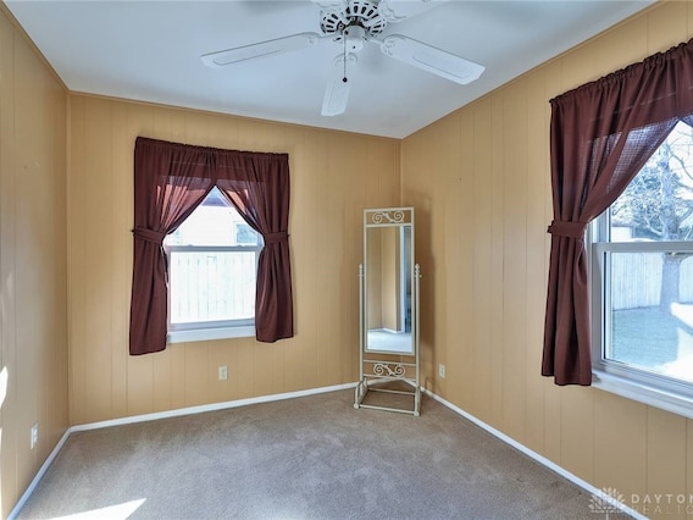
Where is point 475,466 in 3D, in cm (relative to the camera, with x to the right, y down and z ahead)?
(80, 129, 220)

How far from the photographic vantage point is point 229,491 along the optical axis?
6.36 feet

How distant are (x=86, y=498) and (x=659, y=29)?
3762 millimetres

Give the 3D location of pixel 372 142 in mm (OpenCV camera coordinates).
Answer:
(261, -1207, 3571)

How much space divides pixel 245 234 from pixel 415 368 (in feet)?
6.55

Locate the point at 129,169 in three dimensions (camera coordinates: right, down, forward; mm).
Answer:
(-1704, -714, 2663)

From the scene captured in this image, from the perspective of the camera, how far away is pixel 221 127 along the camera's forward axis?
2.96 m

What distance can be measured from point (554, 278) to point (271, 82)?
2236 millimetres

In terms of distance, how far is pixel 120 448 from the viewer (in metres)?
2.32

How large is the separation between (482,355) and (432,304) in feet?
2.25

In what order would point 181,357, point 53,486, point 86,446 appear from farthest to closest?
point 181,357, point 86,446, point 53,486

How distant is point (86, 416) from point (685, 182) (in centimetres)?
398

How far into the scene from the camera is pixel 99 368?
102 inches

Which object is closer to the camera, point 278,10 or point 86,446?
point 278,10

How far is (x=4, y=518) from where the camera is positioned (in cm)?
160

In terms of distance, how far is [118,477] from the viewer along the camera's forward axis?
6.63 feet

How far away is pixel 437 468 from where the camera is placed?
2183 mm

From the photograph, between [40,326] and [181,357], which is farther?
[181,357]

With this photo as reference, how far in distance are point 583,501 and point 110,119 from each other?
3.95 metres

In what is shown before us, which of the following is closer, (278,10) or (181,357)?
(278,10)

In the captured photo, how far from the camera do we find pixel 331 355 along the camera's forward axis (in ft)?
11.2

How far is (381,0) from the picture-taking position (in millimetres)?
1388

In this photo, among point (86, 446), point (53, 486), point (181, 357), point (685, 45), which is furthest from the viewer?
point (181, 357)
